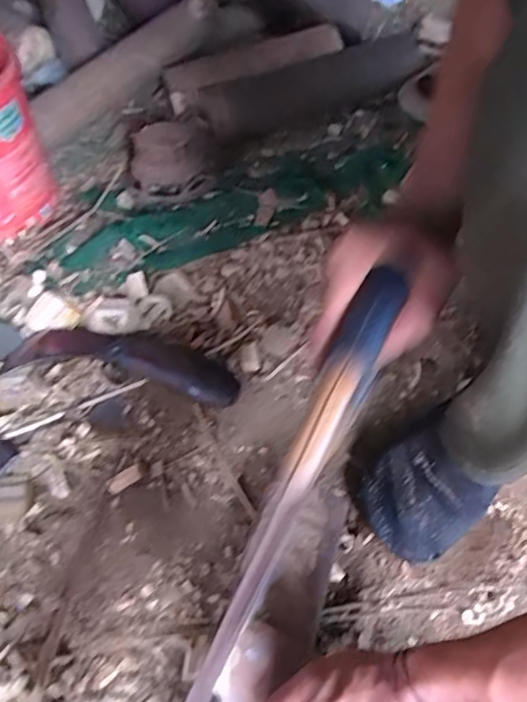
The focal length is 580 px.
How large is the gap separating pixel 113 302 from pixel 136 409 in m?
0.114

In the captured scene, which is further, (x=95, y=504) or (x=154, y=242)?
(x=154, y=242)

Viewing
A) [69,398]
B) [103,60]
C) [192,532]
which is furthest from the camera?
[103,60]

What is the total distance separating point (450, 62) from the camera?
397mm

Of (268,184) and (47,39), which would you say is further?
(47,39)

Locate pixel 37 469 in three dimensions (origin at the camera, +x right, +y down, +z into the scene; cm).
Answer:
(-19.9, 10.8, 50.9)

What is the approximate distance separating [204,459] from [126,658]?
0.573 ft

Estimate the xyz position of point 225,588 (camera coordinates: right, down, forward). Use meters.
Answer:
(-0.031, 0.201, 0.463)

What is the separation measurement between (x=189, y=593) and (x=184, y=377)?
0.617 feet

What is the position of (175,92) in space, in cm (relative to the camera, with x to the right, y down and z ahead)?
(-10.1, -29.6, 71.7)

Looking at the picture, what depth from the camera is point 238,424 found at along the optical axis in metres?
0.535

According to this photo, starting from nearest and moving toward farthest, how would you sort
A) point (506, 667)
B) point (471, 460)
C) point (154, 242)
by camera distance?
point (506, 667) → point (471, 460) → point (154, 242)

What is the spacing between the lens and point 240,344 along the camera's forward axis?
57.7 cm

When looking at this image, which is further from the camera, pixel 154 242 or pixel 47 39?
pixel 47 39

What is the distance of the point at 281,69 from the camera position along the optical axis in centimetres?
74.5

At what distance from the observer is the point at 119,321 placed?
0.581 meters

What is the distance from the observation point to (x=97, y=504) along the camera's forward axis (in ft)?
1.638

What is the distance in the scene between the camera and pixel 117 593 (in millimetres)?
462

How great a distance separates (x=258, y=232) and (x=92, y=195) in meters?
0.198

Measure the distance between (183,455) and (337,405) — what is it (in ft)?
0.792

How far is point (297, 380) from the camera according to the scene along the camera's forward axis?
553mm

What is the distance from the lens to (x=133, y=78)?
28.20 inches

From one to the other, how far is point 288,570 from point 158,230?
374 mm
